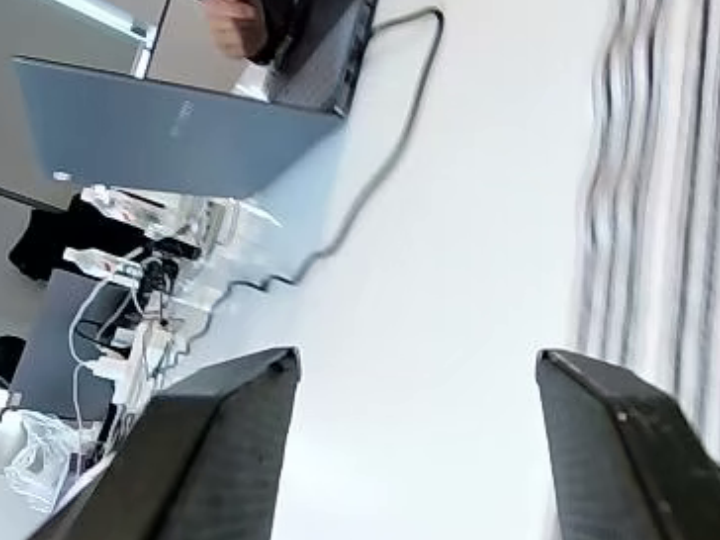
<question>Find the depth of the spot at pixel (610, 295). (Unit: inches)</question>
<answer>~8.4 in.</answer>
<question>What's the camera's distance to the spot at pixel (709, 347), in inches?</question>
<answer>~6.7 in.</answer>
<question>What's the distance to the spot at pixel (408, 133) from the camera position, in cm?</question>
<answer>~45.1 cm.</answer>
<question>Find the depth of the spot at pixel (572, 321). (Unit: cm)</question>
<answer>~22.8 cm.</answer>
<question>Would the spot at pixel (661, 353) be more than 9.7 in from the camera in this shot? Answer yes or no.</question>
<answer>No.</answer>
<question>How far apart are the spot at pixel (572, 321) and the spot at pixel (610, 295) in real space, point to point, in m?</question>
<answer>~0.020 m.</answer>
